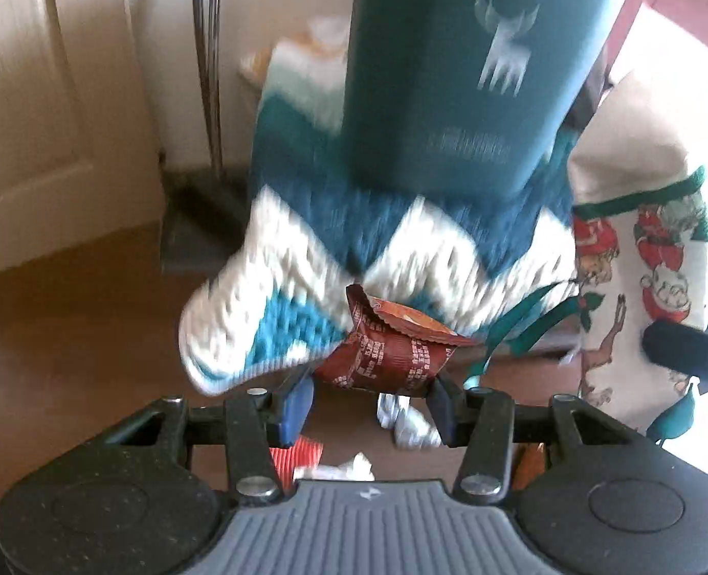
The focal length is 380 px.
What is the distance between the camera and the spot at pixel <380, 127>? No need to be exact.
From where the picture was taken, the spot at pixel <380, 127> is about 11 inches away.
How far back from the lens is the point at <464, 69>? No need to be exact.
From where the picture was taken, the point at <464, 69> is about 9 inches away.
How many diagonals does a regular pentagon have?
Five
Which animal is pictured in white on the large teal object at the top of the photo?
A deer
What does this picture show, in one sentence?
A black gripper holds a crumpled reddish-brown wrapper above a brown floor, with a blue and white textured mat, a teal container-like object and a festive patterned fabric behind it.
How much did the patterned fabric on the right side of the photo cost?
The photo can't tell
